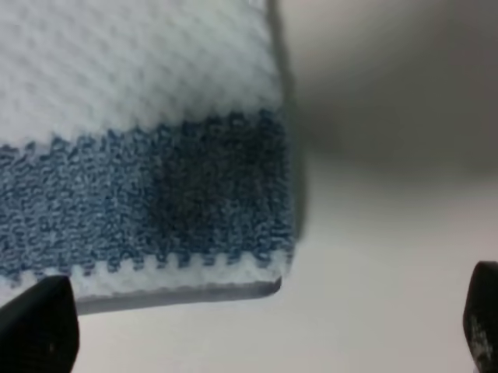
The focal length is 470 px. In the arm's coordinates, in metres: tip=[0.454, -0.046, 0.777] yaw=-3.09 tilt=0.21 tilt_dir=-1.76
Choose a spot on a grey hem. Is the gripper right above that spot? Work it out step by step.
Grey hem: at (179, 294)
Where the gripper would land: (258, 265)
Offset right in the picture ~ -0.027 m
Offset up in the picture ~ -0.010 m
Picture right, in the arm's axes = (cos(yaw), sin(yaw)) = (cos(-3.09), sin(-3.09)) = (-0.999, -0.052)
Picture up, in the arm's axes = (-sin(yaw), cos(yaw)) = (0.052, -0.999)
Move = offset right * picture right + offset up * picture up = -0.027 * (-0.999, -0.052) + (-0.010) * (0.052, -0.999) = (0.026, 0.011) m
Target = tip + move = (0.454, -0.046) + (0.026, 0.011) = (0.480, -0.035) m
Distance to move = sqrt(0.026**2 + 0.011**2) = 0.028 m
Lined up (within 0.02 m)? 0.028 >= 0.02, so no
